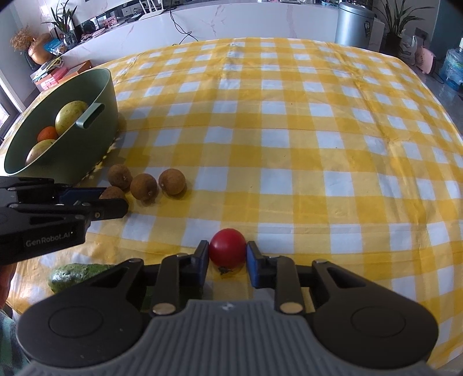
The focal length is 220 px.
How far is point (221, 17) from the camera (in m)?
1.170
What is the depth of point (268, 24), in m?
1.186
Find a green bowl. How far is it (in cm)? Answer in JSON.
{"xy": [66, 162], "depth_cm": 18.4}
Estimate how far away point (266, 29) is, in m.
1.228
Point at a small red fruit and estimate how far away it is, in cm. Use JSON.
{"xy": [227, 245], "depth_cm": 13.7}
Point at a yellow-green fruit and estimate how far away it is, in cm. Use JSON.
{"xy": [73, 110], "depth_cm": 23.3}
